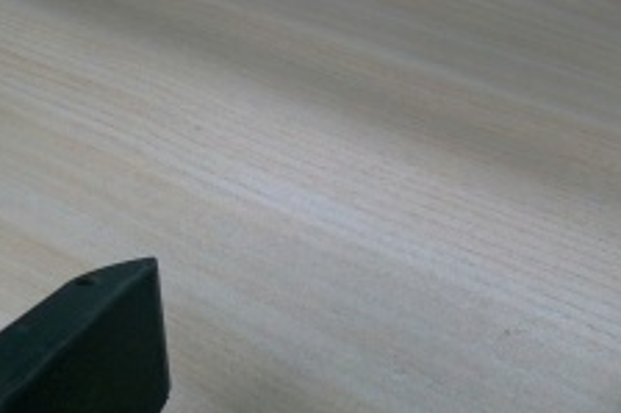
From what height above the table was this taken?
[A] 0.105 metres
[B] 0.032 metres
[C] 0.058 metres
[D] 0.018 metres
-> A
